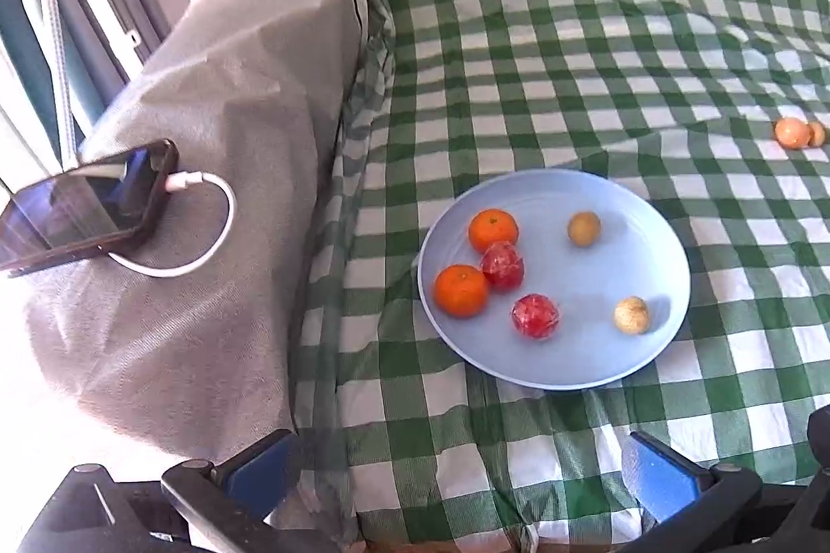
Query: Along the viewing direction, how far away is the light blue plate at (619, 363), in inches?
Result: 12 inches.
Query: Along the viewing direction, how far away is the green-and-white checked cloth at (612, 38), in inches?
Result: 21 inches.
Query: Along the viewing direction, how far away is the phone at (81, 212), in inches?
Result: 9 inches.
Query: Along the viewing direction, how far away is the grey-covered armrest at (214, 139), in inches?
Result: 11 inches.
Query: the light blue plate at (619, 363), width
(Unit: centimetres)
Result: 20 centimetres.
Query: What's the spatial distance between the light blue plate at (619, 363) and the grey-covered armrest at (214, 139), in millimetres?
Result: 307 millimetres.
